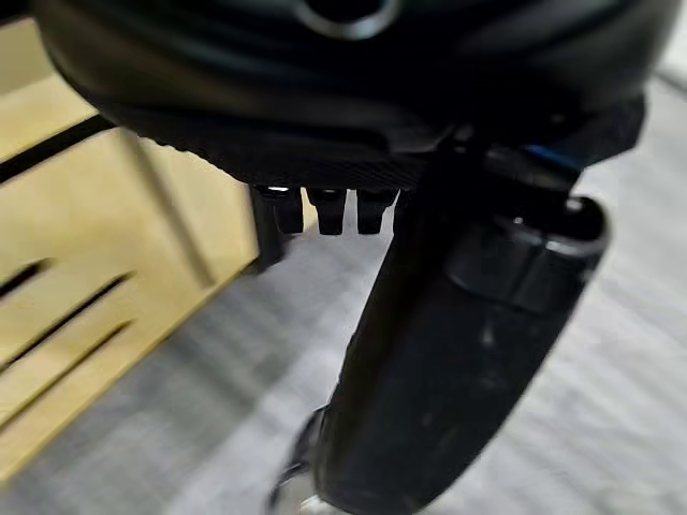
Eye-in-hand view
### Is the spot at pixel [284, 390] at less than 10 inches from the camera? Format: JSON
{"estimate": false}

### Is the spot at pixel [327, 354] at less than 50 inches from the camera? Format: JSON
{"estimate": true}

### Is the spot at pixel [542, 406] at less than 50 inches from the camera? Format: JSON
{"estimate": true}

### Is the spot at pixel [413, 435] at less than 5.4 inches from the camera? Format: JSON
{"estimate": true}

